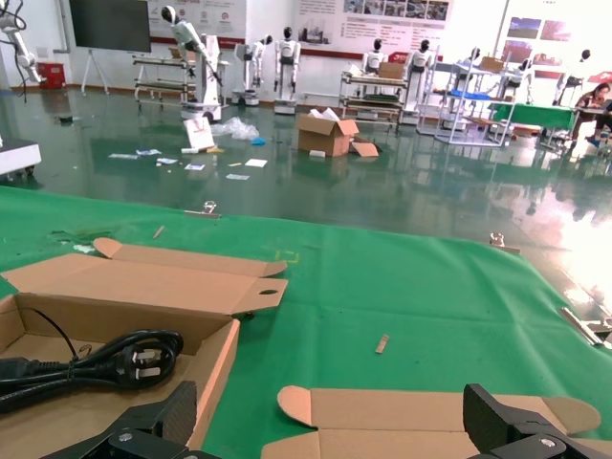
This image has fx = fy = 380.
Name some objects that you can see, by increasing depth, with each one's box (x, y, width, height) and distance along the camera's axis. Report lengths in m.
1. brown cardboard carton: [0, 295, 239, 164], 0.315 m
2. open cardboard box: [261, 386, 351, 73], 0.340 m
3. black power cable: [0, 308, 184, 105], 0.342 m
4. open cardboard box: [0, 239, 287, 220], 0.394 m
5. white paper sheet: [245, 159, 23, 8], 3.722 m
6. brown cardboard carton: [297, 115, 62, 41], 4.052 m
7. clear plastic bag: [210, 117, 49, 24], 4.740 m
8. brown cardboard carton: [479, 56, 25, 17], 4.818 m
9. white humanoid robot: [487, 58, 48, 46], 4.823 m
10. white humanoid robot: [553, 50, 38, 56], 4.876 m
11. white humanoid robot: [162, 6, 60, 115], 5.126 m
12. white humanoid robot: [442, 47, 39, 84], 5.161 m
13. white humanoid robot: [404, 39, 28, 86], 5.283 m
14. red box: [37, 62, 29, 27], 5.415 m
15. white humanoid robot: [358, 38, 30, 82], 5.444 m
16. brown cardboard carton: [379, 62, 25, 17], 5.449 m
17. white humanoid robot: [274, 27, 27, 88], 5.578 m
18. white humanoid robot: [232, 34, 41, 72], 5.717 m

